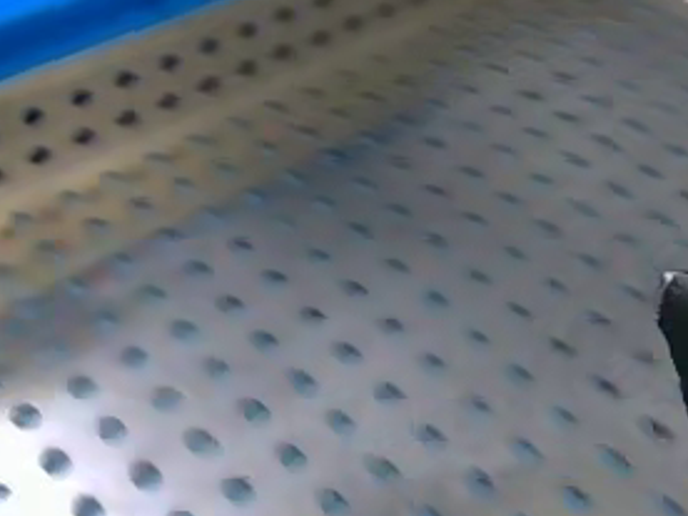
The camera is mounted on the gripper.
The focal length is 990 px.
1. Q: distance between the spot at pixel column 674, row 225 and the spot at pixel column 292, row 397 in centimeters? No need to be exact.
13 cm
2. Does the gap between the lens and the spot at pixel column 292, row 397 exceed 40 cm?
no
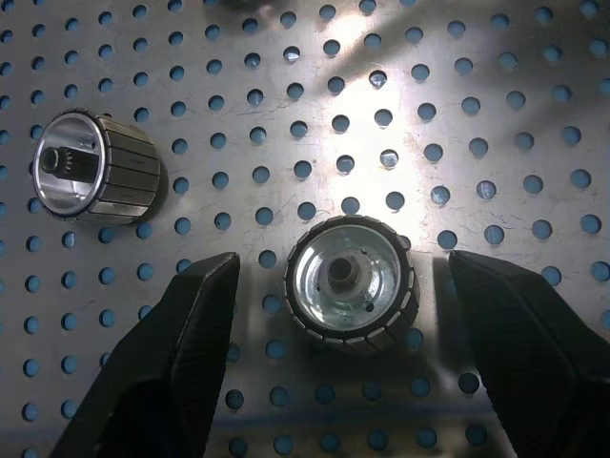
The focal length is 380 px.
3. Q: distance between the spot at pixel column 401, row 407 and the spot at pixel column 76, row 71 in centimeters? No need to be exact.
17 cm
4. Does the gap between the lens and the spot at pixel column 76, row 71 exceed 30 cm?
no
